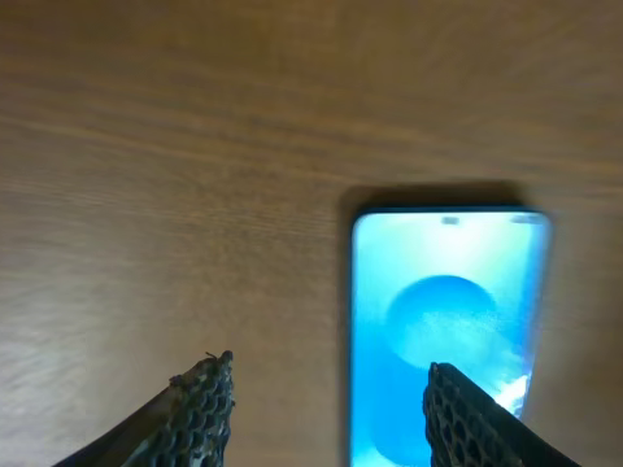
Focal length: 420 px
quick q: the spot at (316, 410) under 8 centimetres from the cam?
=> No
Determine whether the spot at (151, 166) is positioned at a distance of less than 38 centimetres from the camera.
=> Yes
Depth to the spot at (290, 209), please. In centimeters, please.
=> 16
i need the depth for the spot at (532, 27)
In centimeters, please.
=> 14
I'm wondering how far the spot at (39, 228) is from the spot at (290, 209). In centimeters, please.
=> 10
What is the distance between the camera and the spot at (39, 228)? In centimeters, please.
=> 16
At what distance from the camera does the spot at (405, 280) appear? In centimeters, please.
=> 16
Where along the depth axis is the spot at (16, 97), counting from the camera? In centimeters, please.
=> 15
